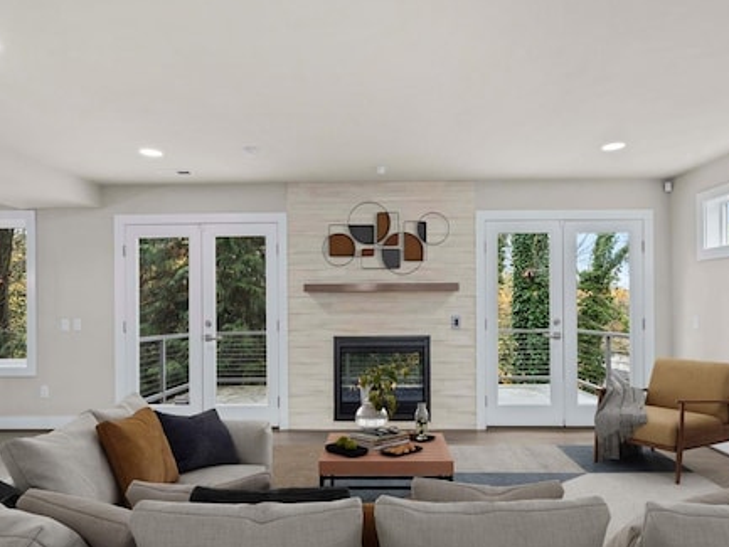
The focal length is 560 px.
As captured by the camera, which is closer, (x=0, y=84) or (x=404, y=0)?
(x=404, y=0)

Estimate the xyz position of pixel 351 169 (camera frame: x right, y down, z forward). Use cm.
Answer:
(-12, -92, 505)

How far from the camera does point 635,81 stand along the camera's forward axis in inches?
120

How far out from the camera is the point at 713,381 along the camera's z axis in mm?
4148

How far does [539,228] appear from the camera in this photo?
5568 mm

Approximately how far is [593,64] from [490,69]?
507 millimetres

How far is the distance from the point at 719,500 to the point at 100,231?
5.70 meters

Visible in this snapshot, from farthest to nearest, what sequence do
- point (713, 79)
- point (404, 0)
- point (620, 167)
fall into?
point (620, 167) > point (713, 79) > point (404, 0)

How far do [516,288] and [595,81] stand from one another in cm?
279

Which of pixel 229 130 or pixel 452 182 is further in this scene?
pixel 452 182

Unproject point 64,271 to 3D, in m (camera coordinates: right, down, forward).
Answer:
(-3.02, -0.01, 5.75)

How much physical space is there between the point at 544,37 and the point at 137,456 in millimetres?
2629

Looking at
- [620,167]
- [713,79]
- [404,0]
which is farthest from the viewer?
[620,167]

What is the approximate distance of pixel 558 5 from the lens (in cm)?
227

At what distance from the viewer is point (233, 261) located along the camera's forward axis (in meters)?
5.69

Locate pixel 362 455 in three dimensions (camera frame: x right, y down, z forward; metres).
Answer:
(-0.01, 1.05, 3.18)

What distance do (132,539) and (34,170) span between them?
162 inches

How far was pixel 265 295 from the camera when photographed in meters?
5.66

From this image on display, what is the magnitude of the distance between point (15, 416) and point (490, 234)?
5104 mm

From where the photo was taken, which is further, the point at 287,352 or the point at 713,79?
the point at 287,352

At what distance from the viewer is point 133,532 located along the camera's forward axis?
4.27 feet

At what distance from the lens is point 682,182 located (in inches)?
209

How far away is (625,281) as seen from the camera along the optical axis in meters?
5.55
